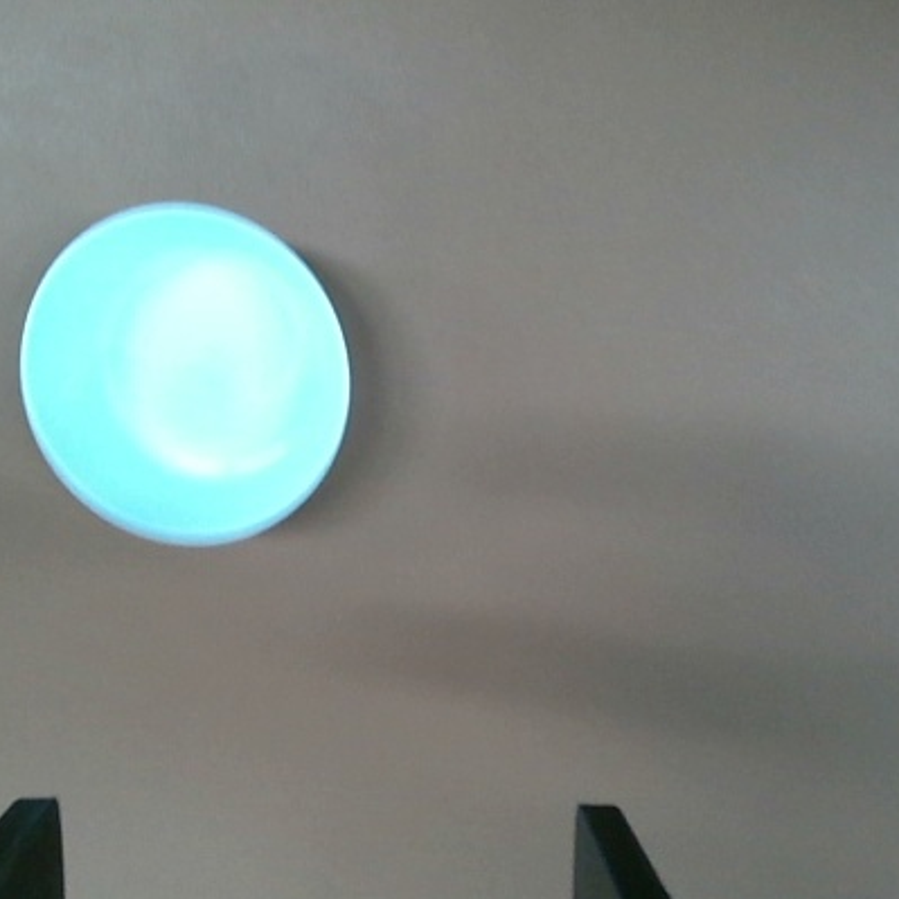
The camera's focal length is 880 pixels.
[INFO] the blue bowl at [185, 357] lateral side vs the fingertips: Left.
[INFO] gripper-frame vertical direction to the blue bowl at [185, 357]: Up.
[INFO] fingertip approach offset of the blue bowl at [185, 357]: 201 mm.
